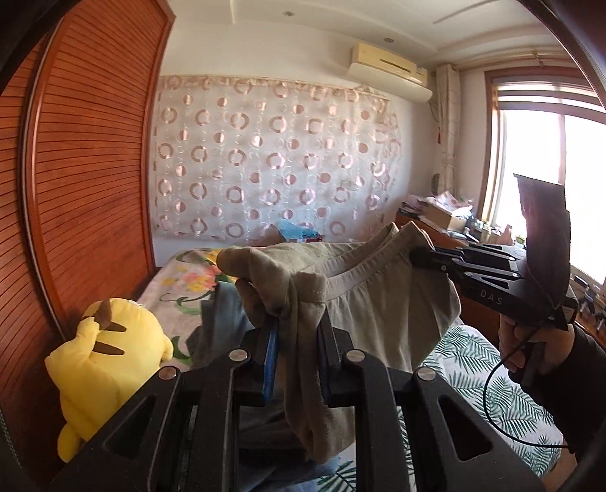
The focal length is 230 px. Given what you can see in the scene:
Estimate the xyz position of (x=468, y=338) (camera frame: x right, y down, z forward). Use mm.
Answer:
(411, 199, 424)

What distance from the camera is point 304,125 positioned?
173.5cm

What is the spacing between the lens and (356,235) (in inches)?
83.98

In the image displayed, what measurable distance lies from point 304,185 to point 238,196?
57.1cm

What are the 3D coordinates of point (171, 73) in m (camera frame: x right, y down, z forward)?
(-1.081, -1.560, 1.332)

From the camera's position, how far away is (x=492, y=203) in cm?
146.6

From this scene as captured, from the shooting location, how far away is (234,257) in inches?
4.84

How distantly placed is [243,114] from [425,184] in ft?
6.188

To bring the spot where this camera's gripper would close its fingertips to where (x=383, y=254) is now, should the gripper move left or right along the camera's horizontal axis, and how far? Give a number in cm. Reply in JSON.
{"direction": "right", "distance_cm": 7.2}

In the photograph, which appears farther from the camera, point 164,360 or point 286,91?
point 286,91

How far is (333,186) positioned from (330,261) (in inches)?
75.98

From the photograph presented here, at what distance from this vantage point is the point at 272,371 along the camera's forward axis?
7.8 centimetres

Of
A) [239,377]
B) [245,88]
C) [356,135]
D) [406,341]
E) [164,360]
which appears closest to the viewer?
[239,377]

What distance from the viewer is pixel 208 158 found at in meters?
1.685

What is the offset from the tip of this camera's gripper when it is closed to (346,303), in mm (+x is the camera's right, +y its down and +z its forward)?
(33, -3, 19)

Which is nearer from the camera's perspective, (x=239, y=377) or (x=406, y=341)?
(x=239, y=377)

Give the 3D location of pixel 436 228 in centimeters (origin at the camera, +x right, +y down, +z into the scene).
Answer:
(114.4, -22.2, 167.6)

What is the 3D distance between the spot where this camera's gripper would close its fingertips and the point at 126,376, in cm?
45.1

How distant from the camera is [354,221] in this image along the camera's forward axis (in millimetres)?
2091

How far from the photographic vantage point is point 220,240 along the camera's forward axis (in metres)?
1.959

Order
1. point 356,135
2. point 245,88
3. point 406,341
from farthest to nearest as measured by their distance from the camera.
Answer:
1. point 356,135
2. point 245,88
3. point 406,341

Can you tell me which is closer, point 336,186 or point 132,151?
point 132,151

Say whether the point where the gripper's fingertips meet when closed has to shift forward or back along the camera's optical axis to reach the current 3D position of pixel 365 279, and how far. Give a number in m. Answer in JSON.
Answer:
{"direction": "forward", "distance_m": 0.040}

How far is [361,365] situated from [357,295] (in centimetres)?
8.8

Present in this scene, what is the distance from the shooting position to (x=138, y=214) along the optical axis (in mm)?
854

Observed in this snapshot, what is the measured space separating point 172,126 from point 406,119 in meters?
2.134

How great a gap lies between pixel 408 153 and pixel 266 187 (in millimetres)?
1436
